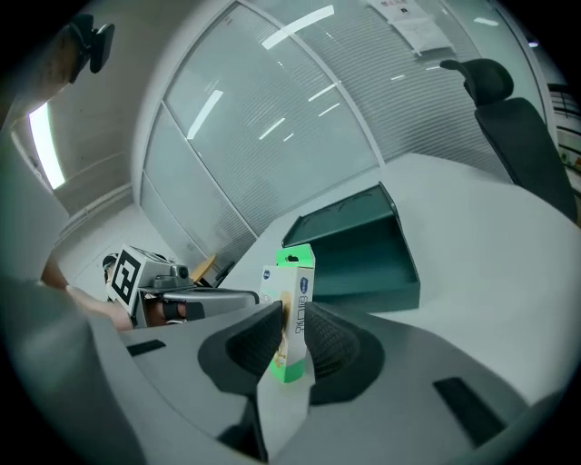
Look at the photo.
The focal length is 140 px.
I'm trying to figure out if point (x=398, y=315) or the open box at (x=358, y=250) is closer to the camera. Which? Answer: point (x=398, y=315)
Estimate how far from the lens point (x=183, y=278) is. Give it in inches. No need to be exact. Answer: approx. 7 inches
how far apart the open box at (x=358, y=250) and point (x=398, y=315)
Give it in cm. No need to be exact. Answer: approx. 15 centimeters
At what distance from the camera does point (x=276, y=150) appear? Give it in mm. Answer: approx. 815 millimeters
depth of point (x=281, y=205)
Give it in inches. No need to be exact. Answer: approx. 41 inches
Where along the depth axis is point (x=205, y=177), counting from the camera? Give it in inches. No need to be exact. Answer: approx. 43 inches
